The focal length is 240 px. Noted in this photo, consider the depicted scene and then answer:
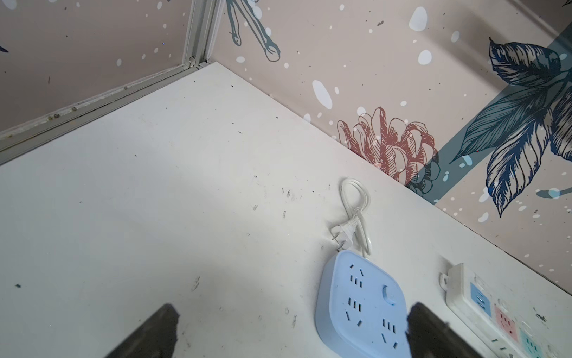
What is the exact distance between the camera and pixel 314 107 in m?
0.530

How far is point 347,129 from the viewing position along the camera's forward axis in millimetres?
537

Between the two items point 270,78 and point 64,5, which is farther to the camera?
point 270,78

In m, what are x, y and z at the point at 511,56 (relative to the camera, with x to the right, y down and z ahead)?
(0.390, -0.198, 0.400)

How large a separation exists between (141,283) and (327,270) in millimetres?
180

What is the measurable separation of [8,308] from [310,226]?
0.877ft

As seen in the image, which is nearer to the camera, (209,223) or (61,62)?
(209,223)

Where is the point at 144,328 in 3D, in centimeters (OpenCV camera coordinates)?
(-4.6, 4.6, 7.9)

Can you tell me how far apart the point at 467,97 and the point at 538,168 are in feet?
0.717

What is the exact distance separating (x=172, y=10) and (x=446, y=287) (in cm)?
61.5

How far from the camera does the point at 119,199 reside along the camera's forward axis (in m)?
0.229

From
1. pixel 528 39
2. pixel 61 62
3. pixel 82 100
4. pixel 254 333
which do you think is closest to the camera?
pixel 254 333

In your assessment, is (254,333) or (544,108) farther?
(544,108)

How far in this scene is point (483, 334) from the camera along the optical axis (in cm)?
32.3

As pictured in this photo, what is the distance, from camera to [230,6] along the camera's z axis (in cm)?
46.7

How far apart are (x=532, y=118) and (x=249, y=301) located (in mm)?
588

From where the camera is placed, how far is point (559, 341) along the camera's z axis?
1.368 feet

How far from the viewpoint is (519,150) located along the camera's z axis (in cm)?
47.3

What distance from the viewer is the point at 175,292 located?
0.202 meters

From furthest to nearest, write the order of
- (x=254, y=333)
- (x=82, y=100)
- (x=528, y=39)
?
(x=528, y=39)
(x=82, y=100)
(x=254, y=333)

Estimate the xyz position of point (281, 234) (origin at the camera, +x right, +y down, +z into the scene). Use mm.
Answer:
(-6, 63, 289)

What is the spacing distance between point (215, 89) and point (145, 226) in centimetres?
27.3

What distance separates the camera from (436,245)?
17.05 inches
